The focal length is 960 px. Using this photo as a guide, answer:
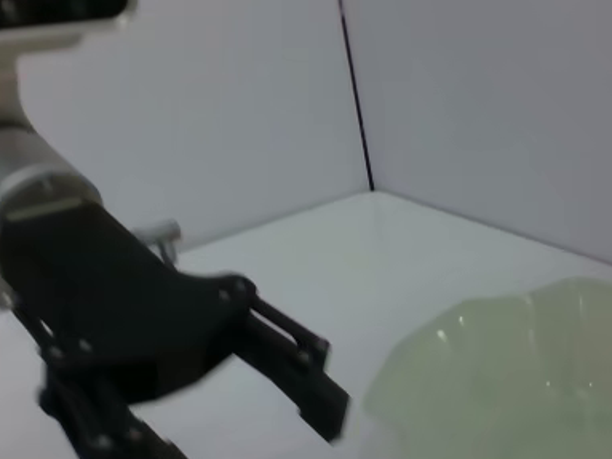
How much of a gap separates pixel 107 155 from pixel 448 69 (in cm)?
32.3

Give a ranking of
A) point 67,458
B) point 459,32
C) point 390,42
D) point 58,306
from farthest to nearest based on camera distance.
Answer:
point 390,42 > point 459,32 > point 67,458 > point 58,306

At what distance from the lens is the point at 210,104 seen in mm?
933

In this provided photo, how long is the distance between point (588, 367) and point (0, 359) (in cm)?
46.6

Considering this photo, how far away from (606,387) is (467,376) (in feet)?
0.262

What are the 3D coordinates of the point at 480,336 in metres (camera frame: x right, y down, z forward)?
(0.102, 0.063, 0.564)

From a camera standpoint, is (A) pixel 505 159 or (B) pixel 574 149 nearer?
(B) pixel 574 149

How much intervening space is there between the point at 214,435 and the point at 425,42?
420mm

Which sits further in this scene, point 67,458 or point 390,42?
point 390,42

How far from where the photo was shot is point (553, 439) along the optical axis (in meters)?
0.523

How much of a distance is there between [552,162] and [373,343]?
0.209m

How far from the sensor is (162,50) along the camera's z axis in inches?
35.43

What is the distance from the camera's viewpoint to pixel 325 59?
970mm

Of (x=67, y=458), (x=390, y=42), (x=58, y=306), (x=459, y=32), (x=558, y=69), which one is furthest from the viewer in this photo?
(x=390, y=42)

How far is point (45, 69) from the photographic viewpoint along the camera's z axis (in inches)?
33.94

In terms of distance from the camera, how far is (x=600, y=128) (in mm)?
695

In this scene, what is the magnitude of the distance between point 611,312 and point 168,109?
1.624 feet

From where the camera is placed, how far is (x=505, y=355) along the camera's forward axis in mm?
561

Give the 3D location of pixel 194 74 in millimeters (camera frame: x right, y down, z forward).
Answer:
(-106, -147, 918)

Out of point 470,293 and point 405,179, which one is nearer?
point 470,293

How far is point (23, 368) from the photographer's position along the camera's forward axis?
75.8cm

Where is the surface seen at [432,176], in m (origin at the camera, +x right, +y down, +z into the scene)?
(0.120, -0.050, 0.918)

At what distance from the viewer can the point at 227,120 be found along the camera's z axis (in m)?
0.944
